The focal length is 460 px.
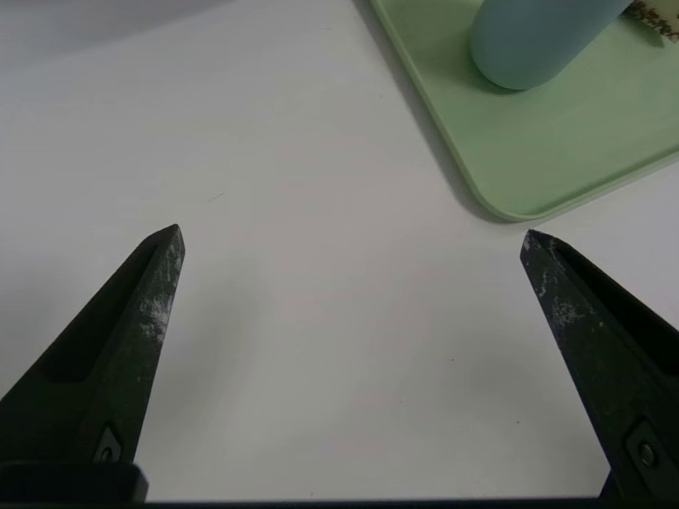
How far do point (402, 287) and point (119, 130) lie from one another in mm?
201

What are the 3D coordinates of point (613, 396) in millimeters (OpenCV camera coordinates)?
(52, 27, 89)

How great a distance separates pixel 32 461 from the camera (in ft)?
0.195

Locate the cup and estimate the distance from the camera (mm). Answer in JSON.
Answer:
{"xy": [532, 43], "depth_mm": 267}

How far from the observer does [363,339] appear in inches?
10.54

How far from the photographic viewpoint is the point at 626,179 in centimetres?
29.9

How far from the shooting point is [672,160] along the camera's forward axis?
1.014ft

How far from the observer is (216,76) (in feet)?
0.971

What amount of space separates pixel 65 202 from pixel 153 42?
121 millimetres

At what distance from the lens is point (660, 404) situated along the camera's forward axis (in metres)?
0.076

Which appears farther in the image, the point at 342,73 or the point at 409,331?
the point at 342,73

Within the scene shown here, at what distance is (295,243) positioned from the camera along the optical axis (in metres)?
0.276

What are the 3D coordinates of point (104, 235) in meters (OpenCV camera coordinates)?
(-0.140, -0.012, 0.264)

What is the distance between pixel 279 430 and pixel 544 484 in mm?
154

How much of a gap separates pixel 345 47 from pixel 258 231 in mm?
143

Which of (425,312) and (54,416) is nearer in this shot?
(54,416)

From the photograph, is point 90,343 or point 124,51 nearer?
point 90,343

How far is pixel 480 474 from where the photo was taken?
0.258 m
